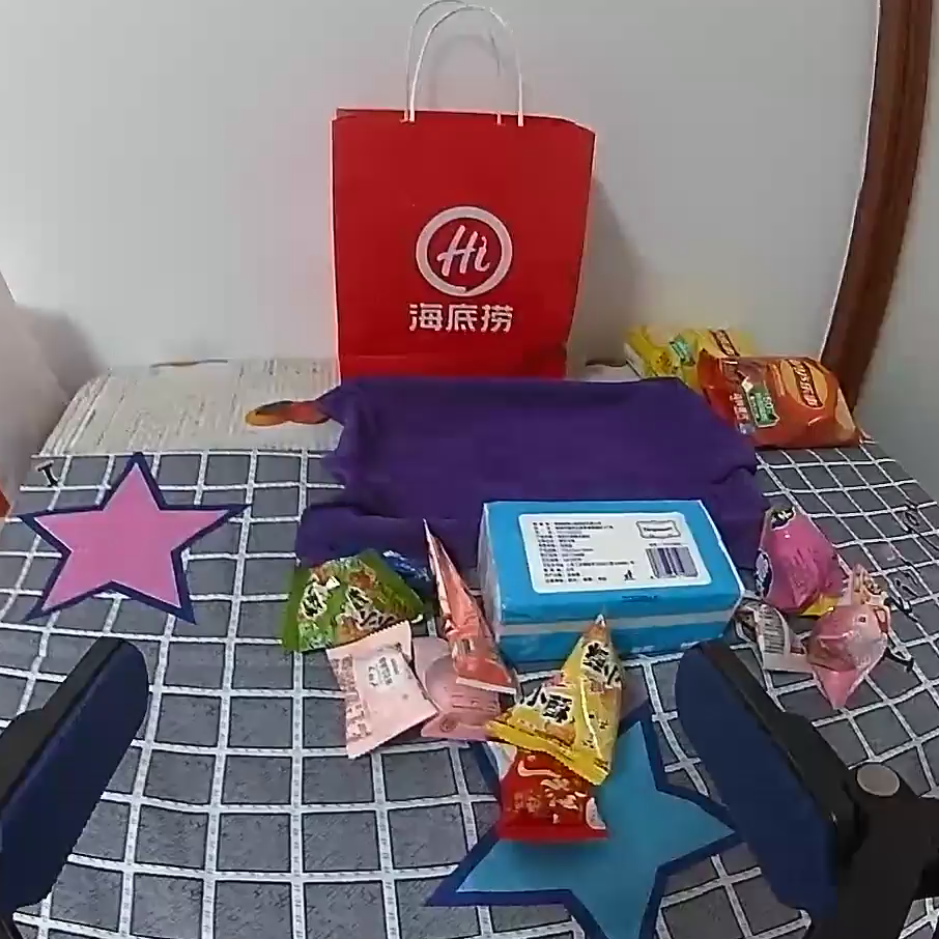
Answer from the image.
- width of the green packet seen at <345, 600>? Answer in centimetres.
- 4.9 centimetres
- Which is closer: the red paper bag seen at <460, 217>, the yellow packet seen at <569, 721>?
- the yellow packet
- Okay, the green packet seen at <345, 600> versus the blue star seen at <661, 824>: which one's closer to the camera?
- the blue star
